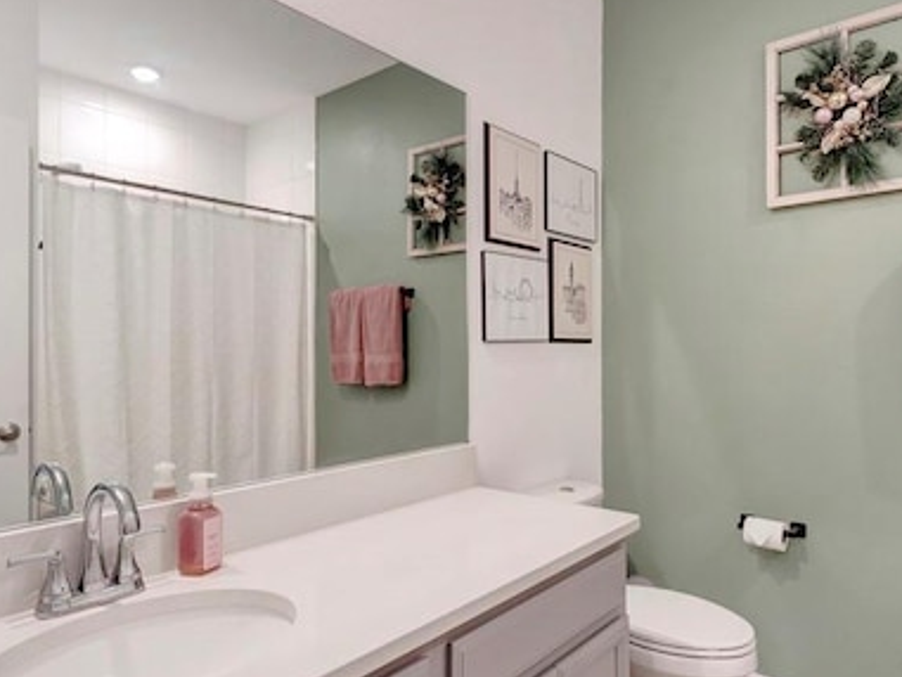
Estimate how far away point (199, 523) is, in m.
1.16
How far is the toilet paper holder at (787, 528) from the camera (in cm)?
212.1
